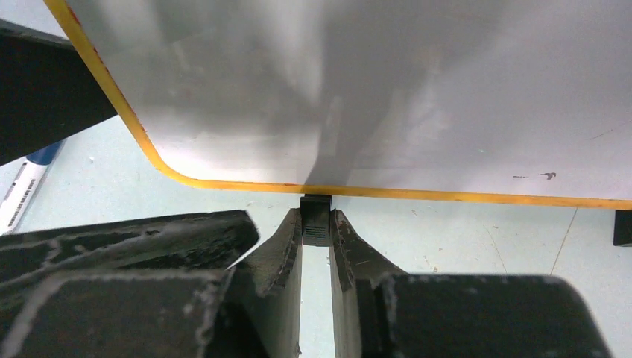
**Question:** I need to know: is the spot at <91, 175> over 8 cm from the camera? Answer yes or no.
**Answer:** yes

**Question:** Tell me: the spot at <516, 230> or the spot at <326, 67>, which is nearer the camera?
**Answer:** The spot at <326, 67> is nearer the lens.

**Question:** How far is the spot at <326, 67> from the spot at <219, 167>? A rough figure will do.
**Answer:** The distance is about 7 cm.

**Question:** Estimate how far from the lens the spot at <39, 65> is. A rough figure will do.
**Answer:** Approximately 10 cm.

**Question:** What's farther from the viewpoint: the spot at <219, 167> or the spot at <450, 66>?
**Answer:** The spot at <219, 167> lies farther out.

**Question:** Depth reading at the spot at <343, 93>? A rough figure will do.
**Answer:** Around 11 cm.

